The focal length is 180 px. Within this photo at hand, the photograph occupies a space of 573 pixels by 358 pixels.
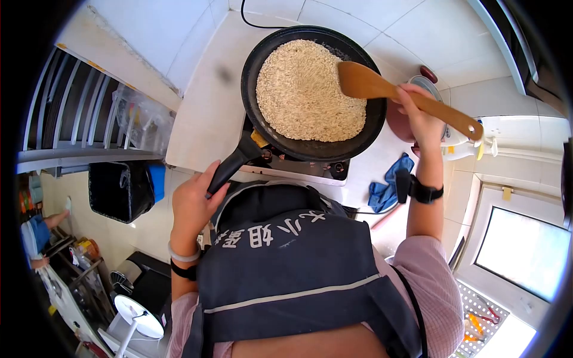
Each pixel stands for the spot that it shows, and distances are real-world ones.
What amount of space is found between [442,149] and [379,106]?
0.454 metres

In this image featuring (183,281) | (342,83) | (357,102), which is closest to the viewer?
(183,281)

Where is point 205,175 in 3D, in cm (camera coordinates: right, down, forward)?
(-14.9, -1.3, 27.2)

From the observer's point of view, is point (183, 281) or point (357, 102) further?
point (357, 102)

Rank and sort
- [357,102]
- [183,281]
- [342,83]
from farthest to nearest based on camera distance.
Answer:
[357,102]
[342,83]
[183,281]

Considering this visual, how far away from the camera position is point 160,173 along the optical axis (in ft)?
3.496

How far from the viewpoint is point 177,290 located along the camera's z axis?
10.63 inches

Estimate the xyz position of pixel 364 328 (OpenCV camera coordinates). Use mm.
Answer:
(66, 142, 129)

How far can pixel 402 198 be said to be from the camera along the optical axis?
0.330 meters

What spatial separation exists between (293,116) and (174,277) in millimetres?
435

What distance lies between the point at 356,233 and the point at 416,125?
19.0 centimetres

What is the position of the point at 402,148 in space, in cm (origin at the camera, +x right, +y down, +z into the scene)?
(39.8, -13.5, 60.2)

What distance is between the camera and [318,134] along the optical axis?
42.5 centimetres

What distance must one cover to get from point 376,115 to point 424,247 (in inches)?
12.24

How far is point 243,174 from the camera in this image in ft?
1.550

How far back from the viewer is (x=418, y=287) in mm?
159

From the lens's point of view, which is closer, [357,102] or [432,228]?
[432,228]

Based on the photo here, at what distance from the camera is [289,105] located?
0.396 meters

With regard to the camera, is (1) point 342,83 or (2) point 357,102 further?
(2) point 357,102

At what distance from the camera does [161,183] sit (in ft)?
3.597

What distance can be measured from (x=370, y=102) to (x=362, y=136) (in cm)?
10.4

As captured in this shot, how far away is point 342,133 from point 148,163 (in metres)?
1.115

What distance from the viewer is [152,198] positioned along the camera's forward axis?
3.069 feet
